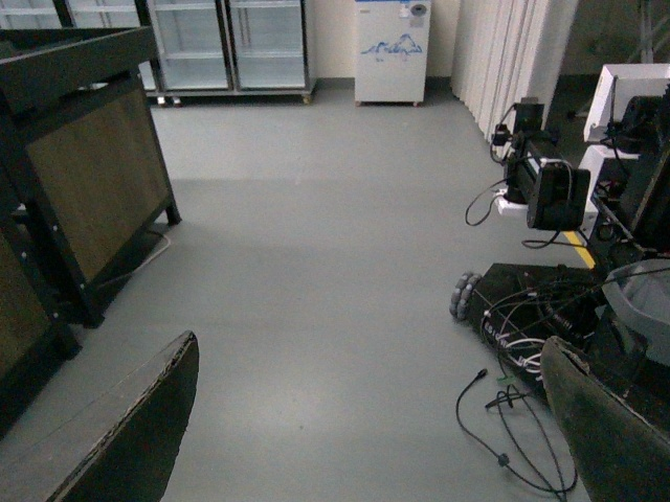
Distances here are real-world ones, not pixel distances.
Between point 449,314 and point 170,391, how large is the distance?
1242 mm

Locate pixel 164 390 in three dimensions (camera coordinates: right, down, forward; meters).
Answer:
(-0.034, 0.027, 0.082)

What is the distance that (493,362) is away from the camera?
108.5cm

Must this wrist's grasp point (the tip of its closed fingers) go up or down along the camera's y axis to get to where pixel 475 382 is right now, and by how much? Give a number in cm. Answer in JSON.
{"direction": "down", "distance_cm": 29.0}

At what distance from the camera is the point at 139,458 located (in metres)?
0.07

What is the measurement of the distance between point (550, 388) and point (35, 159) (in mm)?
1289

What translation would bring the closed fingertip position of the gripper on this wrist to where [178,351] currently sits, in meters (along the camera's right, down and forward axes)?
(-0.041, -0.002, -0.012)

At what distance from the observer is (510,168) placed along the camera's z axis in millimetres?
979

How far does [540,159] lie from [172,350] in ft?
3.04

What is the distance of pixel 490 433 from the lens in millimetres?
901

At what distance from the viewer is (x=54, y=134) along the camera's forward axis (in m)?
1.12

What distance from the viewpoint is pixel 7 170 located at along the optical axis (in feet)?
3.21

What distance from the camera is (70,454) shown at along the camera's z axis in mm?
63

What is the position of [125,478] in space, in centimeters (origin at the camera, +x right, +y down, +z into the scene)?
(-3.6, 3.9, 7.2)

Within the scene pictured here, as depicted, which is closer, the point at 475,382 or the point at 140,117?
the point at 475,382

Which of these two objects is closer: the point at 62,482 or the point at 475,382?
the point at 62,482

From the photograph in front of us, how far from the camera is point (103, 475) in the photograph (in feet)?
0.21

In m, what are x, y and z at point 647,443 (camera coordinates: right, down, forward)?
(0.053, 0.032, 0.070)

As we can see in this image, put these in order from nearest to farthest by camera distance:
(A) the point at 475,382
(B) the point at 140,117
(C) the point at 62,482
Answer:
(C) the point at 62,482, (A) the point at 475,382, (B) the point at 140,117

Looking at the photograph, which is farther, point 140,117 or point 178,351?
point 140,117

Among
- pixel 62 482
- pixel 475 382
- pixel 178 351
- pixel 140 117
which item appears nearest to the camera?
pixel 62 482

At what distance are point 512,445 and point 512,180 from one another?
58.9 cm

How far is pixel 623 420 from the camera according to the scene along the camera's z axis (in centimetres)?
7.4

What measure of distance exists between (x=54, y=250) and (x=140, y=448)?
127.0cm

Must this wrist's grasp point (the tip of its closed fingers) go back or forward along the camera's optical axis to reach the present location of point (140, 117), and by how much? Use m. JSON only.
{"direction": "forward", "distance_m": 1.453}

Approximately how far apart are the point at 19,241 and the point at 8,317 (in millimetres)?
186

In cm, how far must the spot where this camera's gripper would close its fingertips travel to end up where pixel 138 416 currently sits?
5.1
